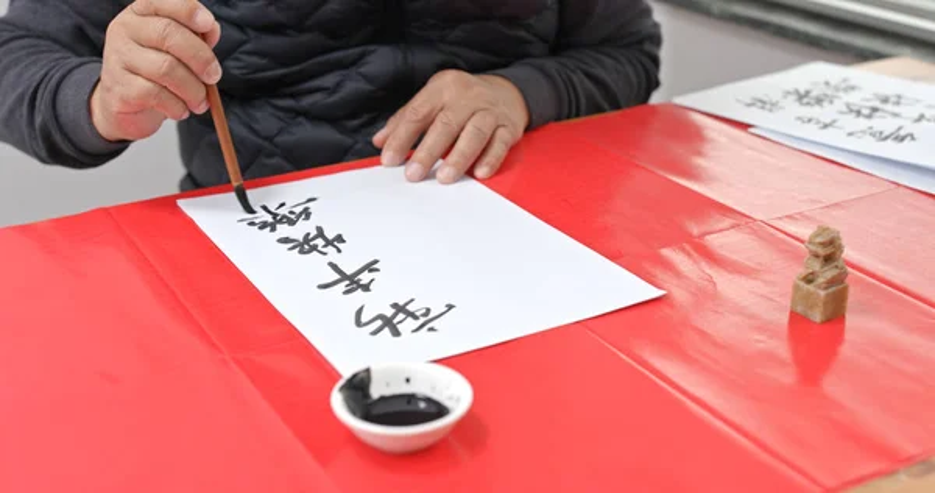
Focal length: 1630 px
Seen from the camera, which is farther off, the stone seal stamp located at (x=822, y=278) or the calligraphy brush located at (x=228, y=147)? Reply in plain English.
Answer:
Of the two, the stone seal stamp located at (x=822, y=278) and the calligraphy brush located at (x=228, y=147), the farther is the calligraphy brush.
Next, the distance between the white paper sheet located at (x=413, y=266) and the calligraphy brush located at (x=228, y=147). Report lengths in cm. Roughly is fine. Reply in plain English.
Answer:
The calligraphy brush located at (x=228, y=147) lies at a distance from the white paper sheet located at (x=413, y=266) of about 20cm.
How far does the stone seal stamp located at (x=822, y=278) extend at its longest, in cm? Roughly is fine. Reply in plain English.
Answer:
Lengthwise, the stone seal stamp located at (x=822, y=278) comes in at around 6cm.
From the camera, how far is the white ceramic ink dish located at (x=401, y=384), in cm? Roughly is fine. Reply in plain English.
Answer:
The camera sees the white ceramic ink dish located at (x=401, y=384) at a depth of 97cm.
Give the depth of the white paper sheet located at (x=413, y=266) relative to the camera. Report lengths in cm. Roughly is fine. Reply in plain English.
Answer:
The white paper sheet located at (x=413, y=266) appears at a camera distance of 116cm.
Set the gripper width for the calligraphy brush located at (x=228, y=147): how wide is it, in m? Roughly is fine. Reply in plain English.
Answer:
The true width of the calligraphy brush located at (x=228, y=147) is 0.01m.
